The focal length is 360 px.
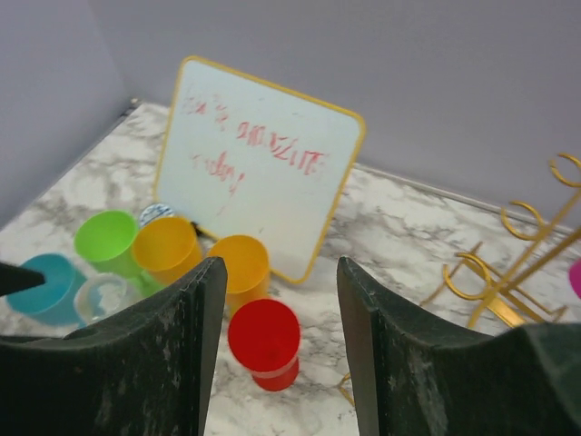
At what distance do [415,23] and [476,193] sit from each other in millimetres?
361

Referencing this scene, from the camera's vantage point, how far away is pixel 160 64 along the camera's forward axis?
79.7 cm

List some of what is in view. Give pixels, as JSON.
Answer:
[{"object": "wine glass rack", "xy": [491, 292]}]

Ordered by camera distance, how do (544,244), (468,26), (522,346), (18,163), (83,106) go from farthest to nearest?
1. (83,106)
2. (18,163)
3. (544,244)
4. (468,26)
5. (522,346)

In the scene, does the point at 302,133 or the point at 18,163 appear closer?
the point at 302,133

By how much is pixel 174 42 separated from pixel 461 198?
0.666 meters

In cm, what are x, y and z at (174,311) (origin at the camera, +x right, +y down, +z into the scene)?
(-3.0, 2.3, 9.1)

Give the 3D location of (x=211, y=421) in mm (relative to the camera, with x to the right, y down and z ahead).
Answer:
(-114, 282, 494)

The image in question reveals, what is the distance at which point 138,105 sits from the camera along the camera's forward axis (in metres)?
0.914

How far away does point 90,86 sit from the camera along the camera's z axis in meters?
0.816

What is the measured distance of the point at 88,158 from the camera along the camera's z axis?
2.612 ft

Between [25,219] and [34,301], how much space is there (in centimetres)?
33.6

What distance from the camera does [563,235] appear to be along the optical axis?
661 millimetres

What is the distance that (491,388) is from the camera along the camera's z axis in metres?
0.040

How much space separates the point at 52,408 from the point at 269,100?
541 millimetres

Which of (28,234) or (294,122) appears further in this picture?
(28,234)

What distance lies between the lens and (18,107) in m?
0.686

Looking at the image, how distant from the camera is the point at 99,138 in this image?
0.876 meters
